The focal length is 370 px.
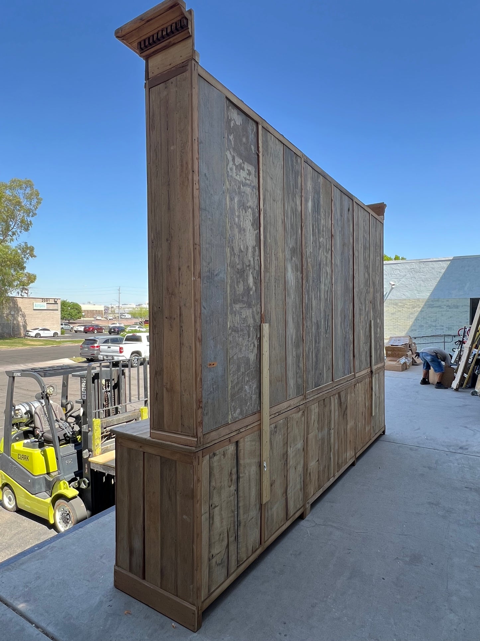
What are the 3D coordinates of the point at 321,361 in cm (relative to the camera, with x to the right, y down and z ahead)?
(83, 41, 380)

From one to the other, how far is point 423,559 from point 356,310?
279 cm

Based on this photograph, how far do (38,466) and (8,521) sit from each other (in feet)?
4.34

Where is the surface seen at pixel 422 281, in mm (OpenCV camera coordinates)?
(8944, -1922, 18375)

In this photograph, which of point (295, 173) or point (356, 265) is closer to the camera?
point (295, 173)

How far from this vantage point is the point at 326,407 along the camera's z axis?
3850 millimetres

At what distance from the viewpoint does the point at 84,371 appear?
561 centimetres

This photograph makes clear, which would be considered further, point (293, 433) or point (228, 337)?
point (293, 433)

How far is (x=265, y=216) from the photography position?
2.80 meters

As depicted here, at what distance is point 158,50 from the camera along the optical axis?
7.25 ft

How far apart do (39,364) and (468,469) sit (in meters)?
21.3

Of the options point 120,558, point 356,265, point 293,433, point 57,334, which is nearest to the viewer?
point 120,558

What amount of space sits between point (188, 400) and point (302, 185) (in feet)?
7.41

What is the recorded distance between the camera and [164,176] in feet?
7.20

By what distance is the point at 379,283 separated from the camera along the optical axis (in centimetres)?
590

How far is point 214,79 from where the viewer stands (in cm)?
225

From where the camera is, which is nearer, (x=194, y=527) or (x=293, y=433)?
(x=194, y=527)

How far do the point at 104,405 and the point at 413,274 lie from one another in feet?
55.2

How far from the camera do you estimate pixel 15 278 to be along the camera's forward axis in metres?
34.3

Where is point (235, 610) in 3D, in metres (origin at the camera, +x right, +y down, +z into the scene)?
(-0.03, 1.73, 2.24)

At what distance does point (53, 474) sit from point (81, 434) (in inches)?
24.6

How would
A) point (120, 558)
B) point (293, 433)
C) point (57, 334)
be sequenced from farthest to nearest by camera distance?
1. point (57, 334)
2. point (293, 433)
3. point (120, 558)

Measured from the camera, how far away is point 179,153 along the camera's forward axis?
2.12 m
